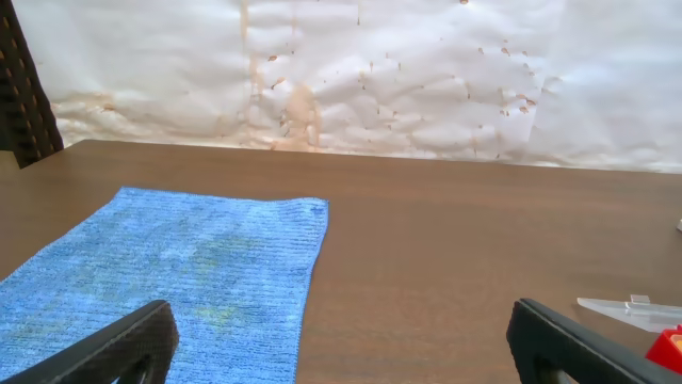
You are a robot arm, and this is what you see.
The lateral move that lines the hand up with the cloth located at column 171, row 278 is one hundred seventy-three millimetres left.
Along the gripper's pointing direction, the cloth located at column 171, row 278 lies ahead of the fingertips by one hundred eighty-four millimetres.
